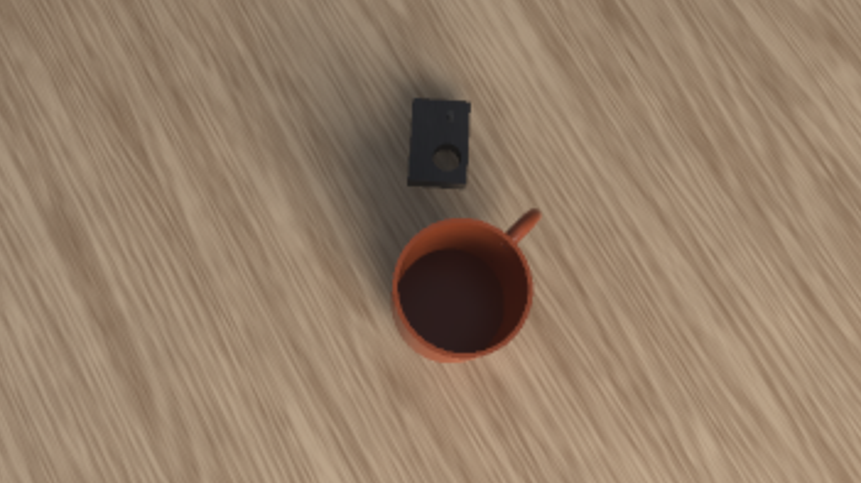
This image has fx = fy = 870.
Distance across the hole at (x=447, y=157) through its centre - 0.8 in
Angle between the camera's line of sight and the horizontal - 80°
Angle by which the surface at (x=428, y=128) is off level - 0°
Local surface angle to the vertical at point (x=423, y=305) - 90°
